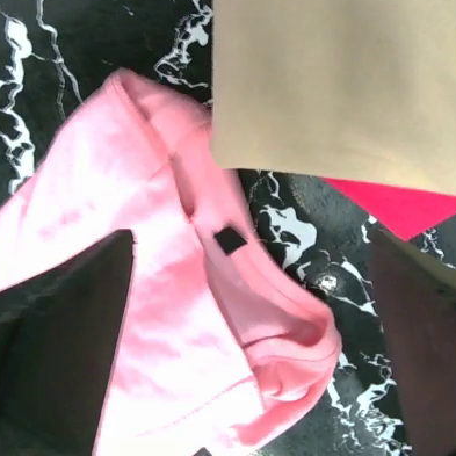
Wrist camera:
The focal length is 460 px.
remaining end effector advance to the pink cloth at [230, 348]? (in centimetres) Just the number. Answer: 1.9
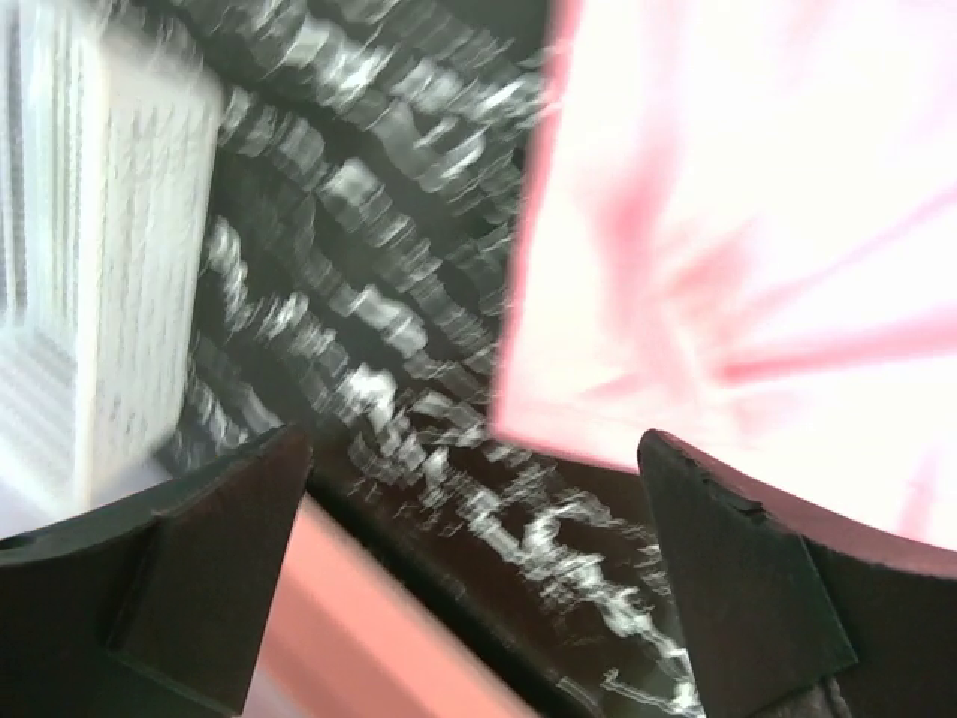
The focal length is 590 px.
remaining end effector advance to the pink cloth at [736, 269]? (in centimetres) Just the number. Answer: 11.5
